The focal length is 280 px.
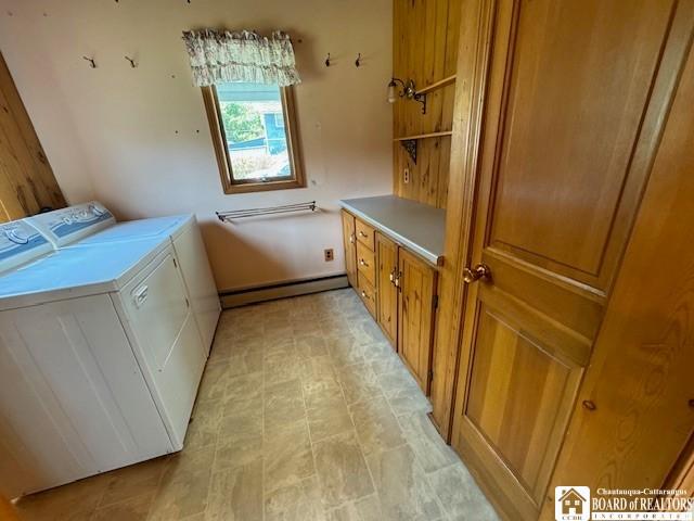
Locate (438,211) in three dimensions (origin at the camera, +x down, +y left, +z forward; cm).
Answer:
(-34, -64, 198)

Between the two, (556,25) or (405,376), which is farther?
(405,376)

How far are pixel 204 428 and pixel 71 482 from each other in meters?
0.56

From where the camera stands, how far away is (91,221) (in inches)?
74.8

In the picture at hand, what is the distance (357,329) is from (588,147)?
1.88 metres

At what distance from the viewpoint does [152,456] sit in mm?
1346

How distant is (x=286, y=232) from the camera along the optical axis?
2629mm

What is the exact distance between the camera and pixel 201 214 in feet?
7.80

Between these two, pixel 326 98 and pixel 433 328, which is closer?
pixel 433 328

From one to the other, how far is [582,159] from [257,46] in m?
2.20

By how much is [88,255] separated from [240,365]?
1.07 meters

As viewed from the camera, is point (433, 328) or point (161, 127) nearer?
point (433, 328)

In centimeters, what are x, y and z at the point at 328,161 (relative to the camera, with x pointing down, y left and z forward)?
(-87, 17, 250)

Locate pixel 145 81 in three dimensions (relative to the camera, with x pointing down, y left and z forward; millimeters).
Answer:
(-1258, 1419, 2000)

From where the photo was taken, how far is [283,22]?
6.81ft

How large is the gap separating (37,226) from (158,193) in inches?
32.4

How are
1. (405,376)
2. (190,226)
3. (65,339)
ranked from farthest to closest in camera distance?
(190,226) > (405,376) > (65,339)

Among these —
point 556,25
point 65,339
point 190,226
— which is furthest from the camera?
point 190,226

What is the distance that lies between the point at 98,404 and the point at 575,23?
1.96 meters

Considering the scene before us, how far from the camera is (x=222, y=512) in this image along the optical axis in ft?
3.77

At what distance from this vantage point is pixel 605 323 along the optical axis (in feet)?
1.91

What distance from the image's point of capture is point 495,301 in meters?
0.92

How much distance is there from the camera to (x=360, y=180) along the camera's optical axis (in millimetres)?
2623
